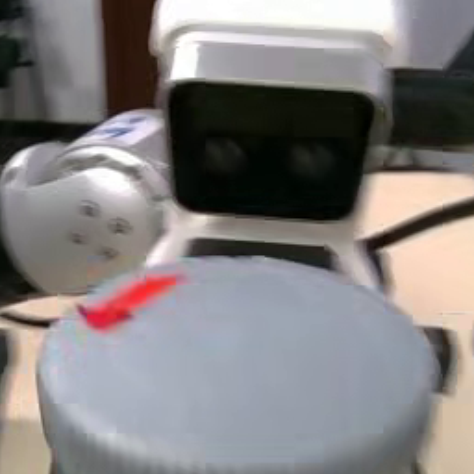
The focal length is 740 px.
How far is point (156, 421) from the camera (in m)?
0.071
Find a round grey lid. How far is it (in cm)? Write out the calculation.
Position in the image: (261, 395)
Edges: (39, 390), (434, 390)
Apparent span = 434 - 39 = 395 px
True span ≈ 4.3 cm
Distance from the camera = focal length × true span / apparent span = 740 × 4.3 / 395 = 8.1 cm
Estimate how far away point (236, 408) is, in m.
0.073
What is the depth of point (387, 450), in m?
0.073
